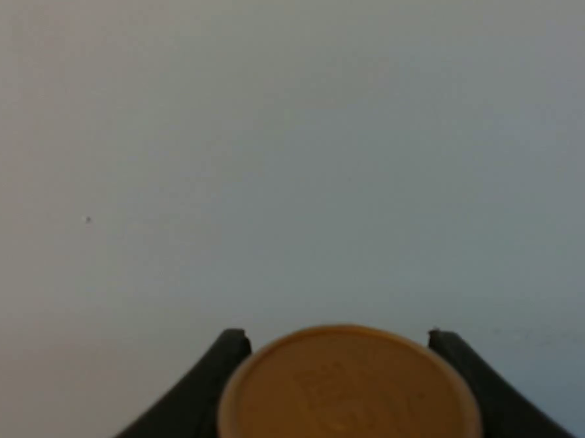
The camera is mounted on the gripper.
What's nearer the camera in this picture, pixel (x=518, y=365) or pixel (x=167, y=54)?
Pixel (x=167, y=54) is closer.

Could you estimate how far pixel (x=324, y=137) is from the camera? A rough figure will do.
I'd estimate 0.26 metres.

Pixel (x=385, y=239): more than 0.19 metres from the lens or not? (Y/N)
Y

Guess how far pixel (x=214, y=110) is from the lens. A rough figure will do.
The camera is 0.25 metres from pixel (x=214, y=110).

So how far away from us is pixel (x=1, y=222) in this picture? A rough figure will do.
Close to 0.26 metres.

Looking at this photo, what's the depth of pixel (x=487, y=79)? A rough figure will do.
The camera is 0.26 metres from pixel (x=487, y=79).

